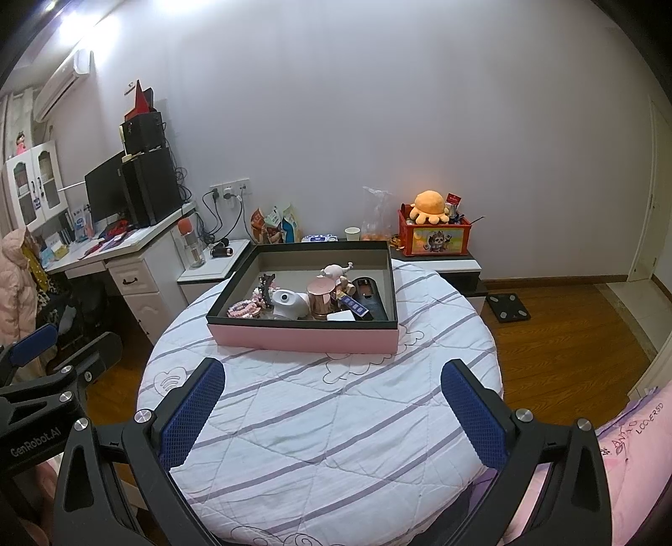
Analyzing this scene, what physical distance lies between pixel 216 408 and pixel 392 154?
1.26 m

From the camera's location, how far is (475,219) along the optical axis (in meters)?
1.27

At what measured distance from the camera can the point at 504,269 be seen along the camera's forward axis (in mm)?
1436

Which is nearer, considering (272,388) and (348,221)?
(272,388)

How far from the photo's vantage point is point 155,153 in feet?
3.14

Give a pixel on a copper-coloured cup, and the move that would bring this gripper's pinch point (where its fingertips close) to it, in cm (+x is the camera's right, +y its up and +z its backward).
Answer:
(321, 298), offset (-1.5, 2.0, -26.4)

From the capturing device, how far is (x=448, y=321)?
1.249ft

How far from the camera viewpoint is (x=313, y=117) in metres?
1.05

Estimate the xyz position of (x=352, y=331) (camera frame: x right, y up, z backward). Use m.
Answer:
(0.028, -0.057, -0.336)

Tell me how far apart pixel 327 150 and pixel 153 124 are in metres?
0.94

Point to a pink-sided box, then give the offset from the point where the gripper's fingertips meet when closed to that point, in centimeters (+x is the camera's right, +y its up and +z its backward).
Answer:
[303, 336], offset (-4.0, -3.0, -22.3)

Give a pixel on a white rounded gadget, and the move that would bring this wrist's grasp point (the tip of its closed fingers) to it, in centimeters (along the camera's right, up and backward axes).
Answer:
(290, 303), offset (-6.1, 1.3, -25.2)

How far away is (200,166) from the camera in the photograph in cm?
120.5

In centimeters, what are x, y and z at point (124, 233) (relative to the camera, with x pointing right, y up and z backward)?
(-110.7, 29.5, -104.4)

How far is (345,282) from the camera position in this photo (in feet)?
1.42

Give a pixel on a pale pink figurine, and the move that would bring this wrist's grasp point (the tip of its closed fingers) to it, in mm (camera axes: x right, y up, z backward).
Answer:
[336, 272], offset (9, 65, -334)

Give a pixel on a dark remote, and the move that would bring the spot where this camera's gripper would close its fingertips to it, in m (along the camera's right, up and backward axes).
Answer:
(370, 296), offset (0.065, 0.022, -0.302)

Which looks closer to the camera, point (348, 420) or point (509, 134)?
point (348, 420)

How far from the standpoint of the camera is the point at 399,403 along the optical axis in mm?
281

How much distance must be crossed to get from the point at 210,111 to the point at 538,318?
2.25 meters

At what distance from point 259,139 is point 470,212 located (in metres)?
1.19

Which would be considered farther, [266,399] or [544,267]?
[544,267]
